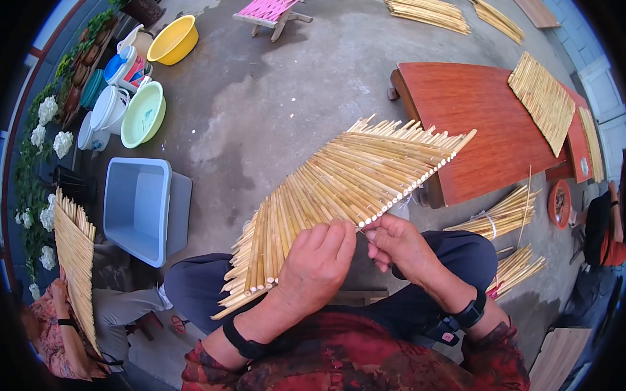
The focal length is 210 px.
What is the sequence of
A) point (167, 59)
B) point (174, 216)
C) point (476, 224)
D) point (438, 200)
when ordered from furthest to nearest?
point (167, 59) > point (174, 216) > point (476, 224) > point (438, 200)

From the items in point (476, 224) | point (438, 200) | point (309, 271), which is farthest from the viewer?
point (476, 224)

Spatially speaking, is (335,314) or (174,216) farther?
(174,216)

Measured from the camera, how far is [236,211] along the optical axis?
76.0 centimetres

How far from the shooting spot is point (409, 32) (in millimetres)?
714

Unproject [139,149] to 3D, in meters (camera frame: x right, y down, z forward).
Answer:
(-0.957, -0.256, 0.839)

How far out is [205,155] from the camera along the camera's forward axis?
79.0 cm

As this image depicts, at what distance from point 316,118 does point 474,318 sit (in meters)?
0.75

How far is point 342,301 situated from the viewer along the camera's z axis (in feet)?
2.23

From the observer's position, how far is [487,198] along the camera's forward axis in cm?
64.0

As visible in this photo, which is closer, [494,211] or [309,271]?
[309,271]

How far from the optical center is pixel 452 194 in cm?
48.3

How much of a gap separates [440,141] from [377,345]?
345 mm

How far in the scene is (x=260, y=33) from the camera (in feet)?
2.57

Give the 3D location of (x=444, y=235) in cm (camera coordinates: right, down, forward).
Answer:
(26.6, 8.2, 36.0)

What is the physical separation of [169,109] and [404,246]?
1.17 meters

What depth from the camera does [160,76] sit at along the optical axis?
2.792 ft

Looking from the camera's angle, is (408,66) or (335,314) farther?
(408,66)

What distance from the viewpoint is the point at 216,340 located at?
0.714 feet

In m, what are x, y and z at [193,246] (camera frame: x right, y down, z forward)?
(-0.510, 0.214, 0.776)

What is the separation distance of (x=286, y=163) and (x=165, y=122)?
718 mm

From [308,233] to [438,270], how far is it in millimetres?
175

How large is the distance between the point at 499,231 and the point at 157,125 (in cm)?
156.5
